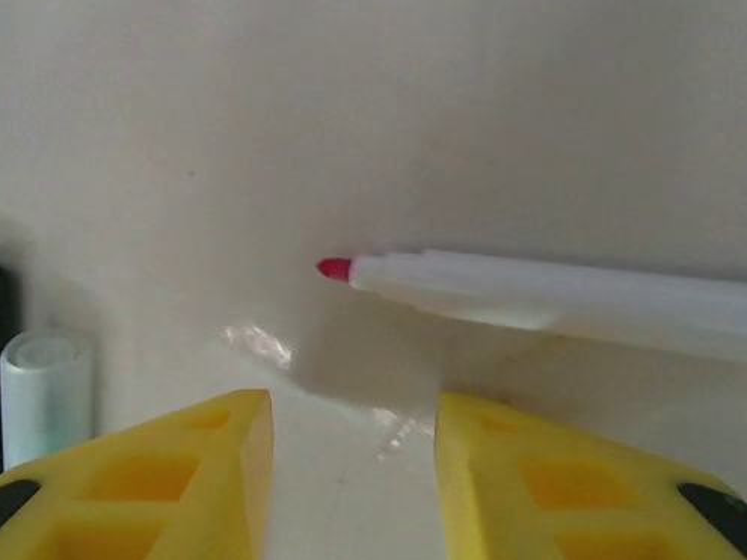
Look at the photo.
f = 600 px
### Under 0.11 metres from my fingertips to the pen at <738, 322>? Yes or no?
yes

